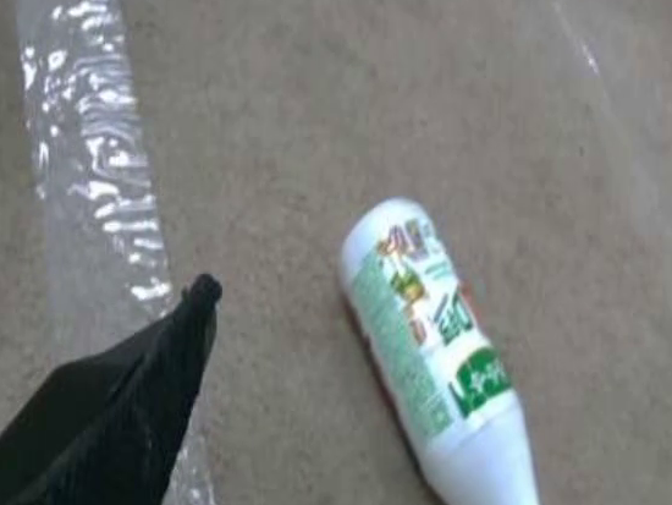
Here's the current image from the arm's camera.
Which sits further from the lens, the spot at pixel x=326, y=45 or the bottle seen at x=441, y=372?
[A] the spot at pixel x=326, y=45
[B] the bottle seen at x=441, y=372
A
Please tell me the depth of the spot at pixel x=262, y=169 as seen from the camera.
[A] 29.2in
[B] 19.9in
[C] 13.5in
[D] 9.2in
C
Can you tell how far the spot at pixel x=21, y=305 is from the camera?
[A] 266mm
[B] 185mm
A
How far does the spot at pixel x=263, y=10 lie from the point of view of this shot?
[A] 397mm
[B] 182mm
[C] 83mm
A
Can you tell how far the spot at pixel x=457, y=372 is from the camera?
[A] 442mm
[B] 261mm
B
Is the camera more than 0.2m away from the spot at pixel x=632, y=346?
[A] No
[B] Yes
B
